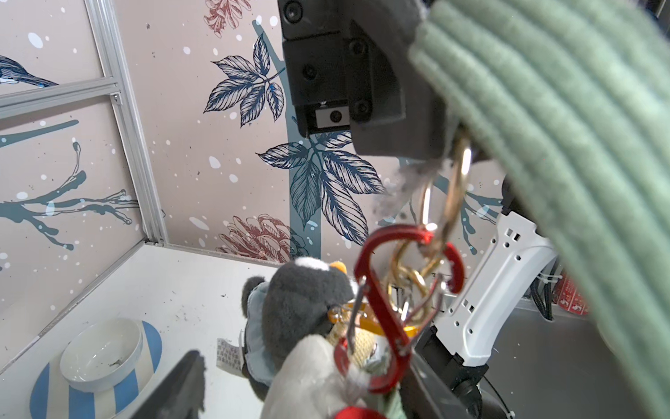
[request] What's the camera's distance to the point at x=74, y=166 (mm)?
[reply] Around 637mm.
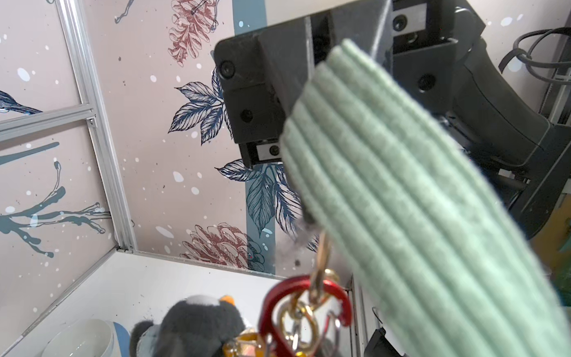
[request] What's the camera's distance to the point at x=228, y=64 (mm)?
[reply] Around 127mm.
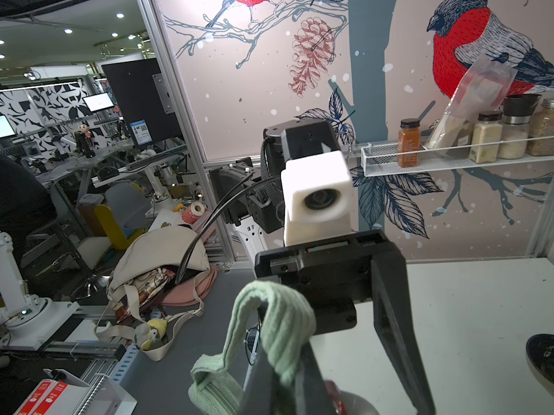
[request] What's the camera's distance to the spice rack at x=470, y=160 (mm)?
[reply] Around 585mm.
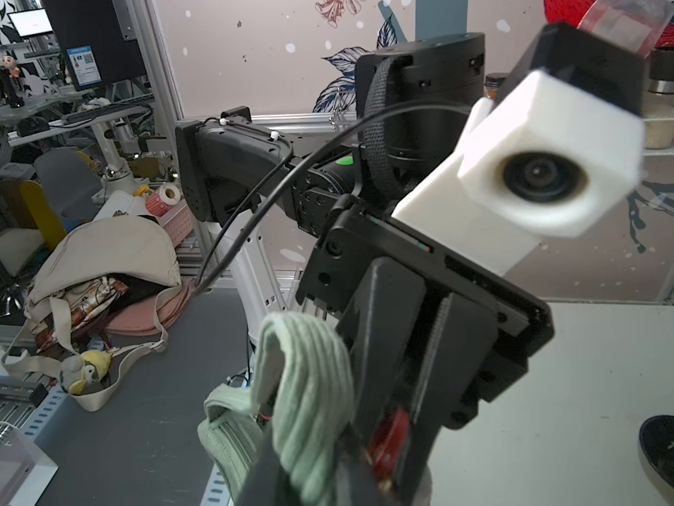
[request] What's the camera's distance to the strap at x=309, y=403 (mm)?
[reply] Around 83mm.
